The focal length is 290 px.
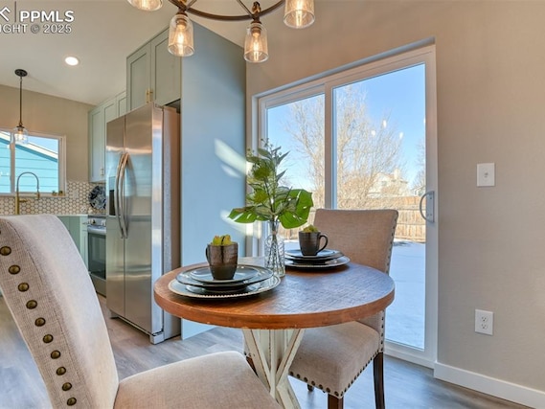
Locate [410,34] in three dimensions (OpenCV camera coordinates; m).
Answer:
(0.89, -1.10, 1.91)

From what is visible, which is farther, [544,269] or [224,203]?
[224,203]

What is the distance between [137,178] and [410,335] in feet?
7.67

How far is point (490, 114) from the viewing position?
165cm

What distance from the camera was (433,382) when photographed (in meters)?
1.75

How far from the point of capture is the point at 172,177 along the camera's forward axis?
2.33 metres

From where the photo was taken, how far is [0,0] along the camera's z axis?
253cm

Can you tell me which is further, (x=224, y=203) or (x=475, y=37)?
(x=224, y=203)

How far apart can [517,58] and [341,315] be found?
1.76 m

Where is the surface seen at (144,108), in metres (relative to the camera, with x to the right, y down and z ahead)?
(-1.02, -0.76, 2.25)

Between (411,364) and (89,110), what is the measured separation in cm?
505

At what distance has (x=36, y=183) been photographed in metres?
3.82

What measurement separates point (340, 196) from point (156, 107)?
5.29 ft

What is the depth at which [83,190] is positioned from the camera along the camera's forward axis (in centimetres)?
423

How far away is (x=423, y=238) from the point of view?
196 centimetres

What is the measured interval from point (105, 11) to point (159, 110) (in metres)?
1.39

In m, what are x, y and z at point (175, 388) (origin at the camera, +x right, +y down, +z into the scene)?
(-0.29, 0.55, 0.85)

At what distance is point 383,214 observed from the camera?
1.51 meters

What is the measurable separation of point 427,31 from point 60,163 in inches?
181

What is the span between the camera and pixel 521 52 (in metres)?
1.57

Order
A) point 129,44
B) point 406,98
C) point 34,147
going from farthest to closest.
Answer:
point 34,147 > point 129,44 > point 406,98

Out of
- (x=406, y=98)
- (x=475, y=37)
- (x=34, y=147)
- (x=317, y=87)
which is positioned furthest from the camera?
(x=34, y=147)

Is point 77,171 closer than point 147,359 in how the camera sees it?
No
